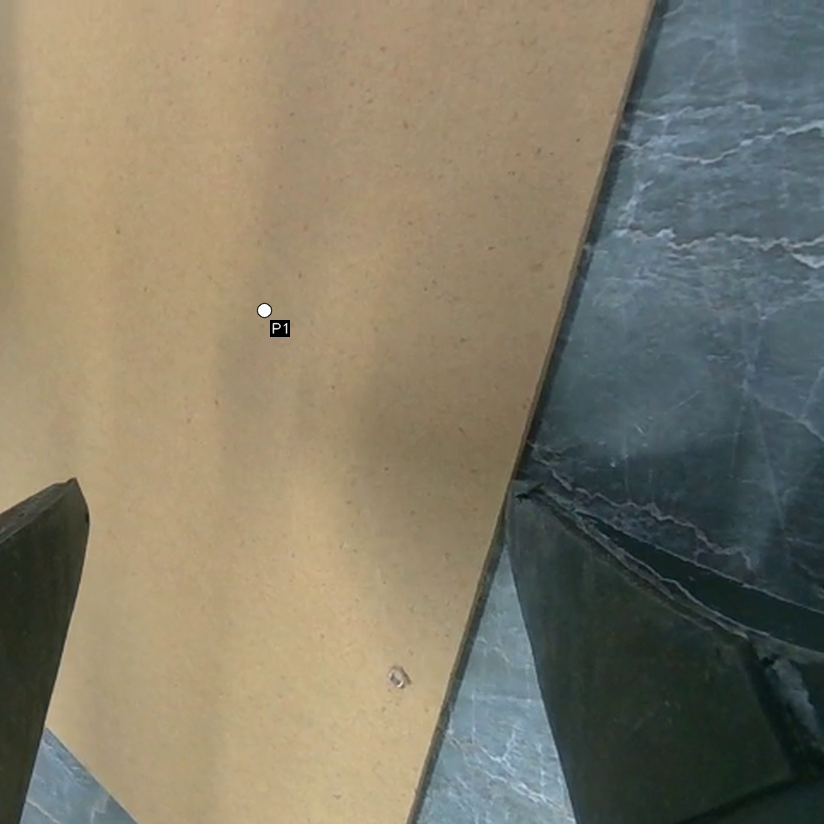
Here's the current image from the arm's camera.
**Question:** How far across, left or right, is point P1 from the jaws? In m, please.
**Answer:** The side offset from the fingertips to point P1 works out to 0.008 m to the left.

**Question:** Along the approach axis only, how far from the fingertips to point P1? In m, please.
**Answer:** Point P1 lies ahead of the gripper tips, along the gripper axis, by 0.061 m.

